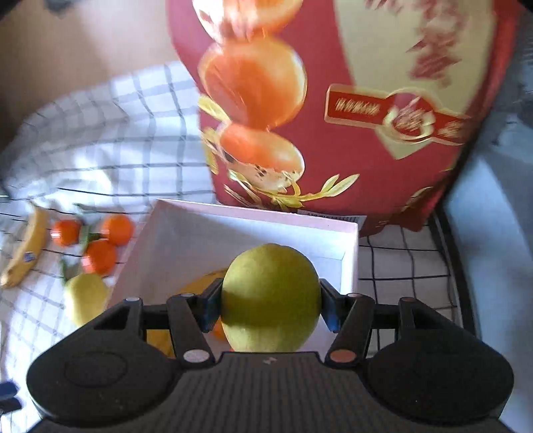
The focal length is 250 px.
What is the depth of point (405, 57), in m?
0.108
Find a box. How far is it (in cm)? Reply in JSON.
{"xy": [187, 240], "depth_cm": 25.0}
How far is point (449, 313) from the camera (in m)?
0.207
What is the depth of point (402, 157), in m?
0.161
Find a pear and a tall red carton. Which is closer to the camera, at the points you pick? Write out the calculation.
Pear: pixel (270, 298), depth ≈ 10.0 cm
Tall red carton: pixel (382, 99), depth ≈ 13.4 cm
Comparison: 10.0 < 13.4
Closer to the camera: pear
